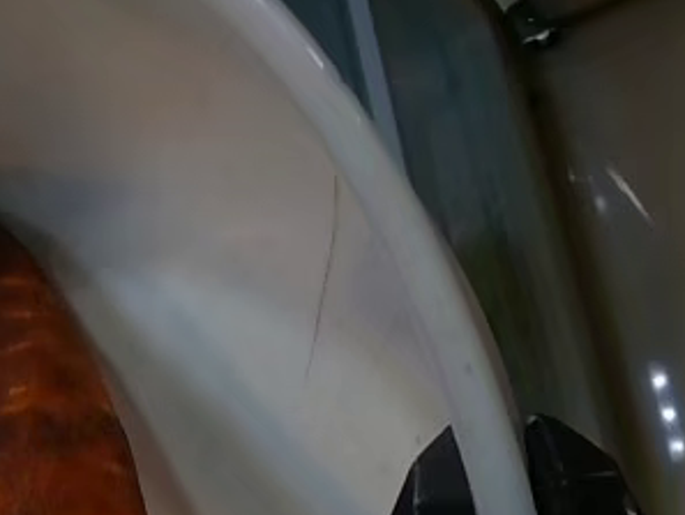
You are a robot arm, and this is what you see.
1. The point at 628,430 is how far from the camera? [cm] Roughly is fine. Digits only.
77
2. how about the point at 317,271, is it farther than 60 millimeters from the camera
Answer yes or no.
yes
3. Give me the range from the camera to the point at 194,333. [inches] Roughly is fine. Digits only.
5
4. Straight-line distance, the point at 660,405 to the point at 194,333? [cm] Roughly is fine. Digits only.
70
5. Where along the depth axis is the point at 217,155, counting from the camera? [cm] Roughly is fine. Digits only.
11
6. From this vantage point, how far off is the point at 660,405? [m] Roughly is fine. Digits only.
0.76
